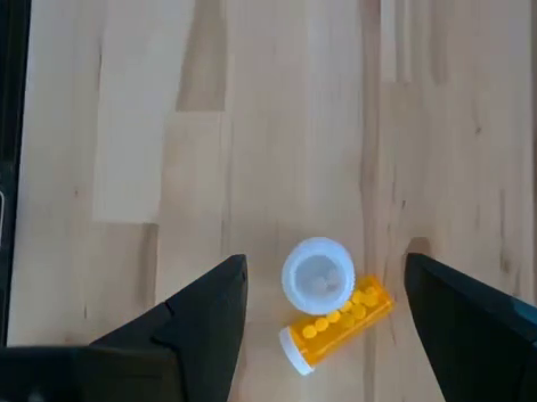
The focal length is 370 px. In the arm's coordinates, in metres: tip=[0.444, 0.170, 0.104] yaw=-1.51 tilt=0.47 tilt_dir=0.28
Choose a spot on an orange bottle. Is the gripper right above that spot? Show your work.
Orange bottle: at (338, 321)
Going straight down, the gripper lands at: (335, 257)
Offset right in the picture ≈ 0.001 m
Offset up in the picture ≈ -0.034 m
Picture right, in the arm's axes = (cos(yaw), sin(yaw)) = (cos(-1.51), sin(-1.51)) = (0.061, -0.998)
Picture up, in the arm's axes = (-sin(yaw), cos(yaw)) = (0.998, 0.061)
Move = offset right × picture right + offset up × picture up = 0.001 × (0.061, -0.998) + (-0.034) × (0.998, 0.061) = (-0.034, -0.003) m
New position = tip + move = (0.444, 0.170) + (-0.034, -0.003) = (0.410, 0.167) m
Length of the move = √((-0.034)² + (-0.003)²) = 0.034 m
Lined up (within 0.02 m)? 0.034 ≥ 0.02, so no
